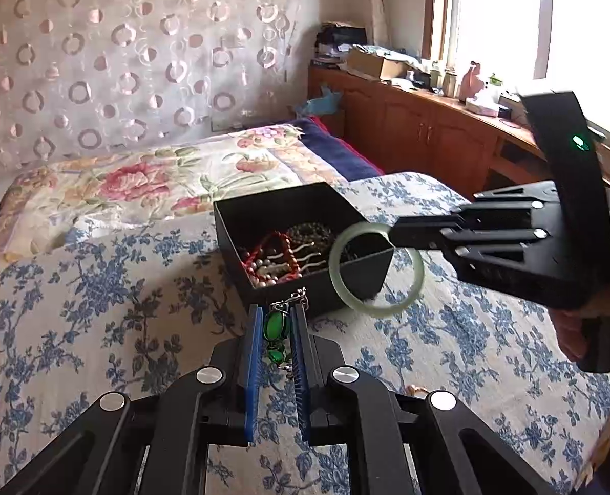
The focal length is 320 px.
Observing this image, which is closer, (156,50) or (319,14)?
(156,50)

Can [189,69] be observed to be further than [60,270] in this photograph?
Yes

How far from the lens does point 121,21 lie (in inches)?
49.63

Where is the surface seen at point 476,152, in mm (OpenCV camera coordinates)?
(785, -419, 1229)

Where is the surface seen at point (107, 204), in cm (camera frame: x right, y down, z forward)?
(-65.2, -14.0, 89.0)

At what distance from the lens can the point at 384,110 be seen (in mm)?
1642

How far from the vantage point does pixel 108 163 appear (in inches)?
43.72

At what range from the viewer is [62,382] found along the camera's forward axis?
0.603 feet

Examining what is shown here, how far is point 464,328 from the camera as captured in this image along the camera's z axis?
26.8 centimetres

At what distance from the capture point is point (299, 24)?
1.823 m

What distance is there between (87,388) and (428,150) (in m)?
1.638

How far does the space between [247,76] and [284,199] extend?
1936 mm

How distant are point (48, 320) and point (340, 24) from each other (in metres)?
2.314

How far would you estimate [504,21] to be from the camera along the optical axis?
1183 millimetres

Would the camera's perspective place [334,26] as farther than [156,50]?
Yes

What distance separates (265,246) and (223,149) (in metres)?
1.062

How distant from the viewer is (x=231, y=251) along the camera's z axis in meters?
0.266

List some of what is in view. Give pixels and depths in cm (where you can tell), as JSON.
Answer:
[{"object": "pink floral quilt", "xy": [154, 180], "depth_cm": 102.9}, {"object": "blue floral cover", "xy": [98, 297], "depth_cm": 26.0}, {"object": "green-stone necklace", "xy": [275, 327]}, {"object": "black open box", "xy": [359, 269], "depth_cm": 25.7}]
